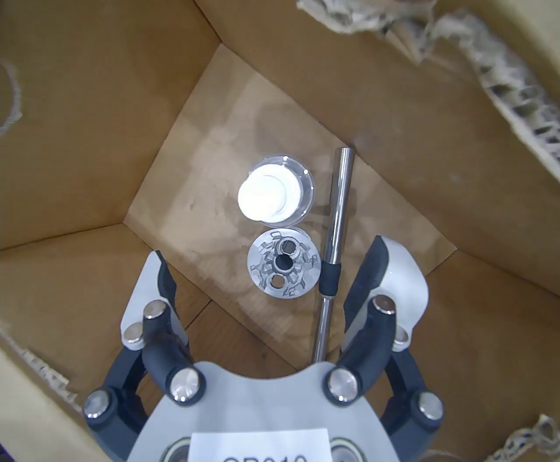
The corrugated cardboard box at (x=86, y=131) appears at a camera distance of 143 millimetres.
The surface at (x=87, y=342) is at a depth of 141 millimetres.
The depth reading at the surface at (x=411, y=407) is 60 millimetres.
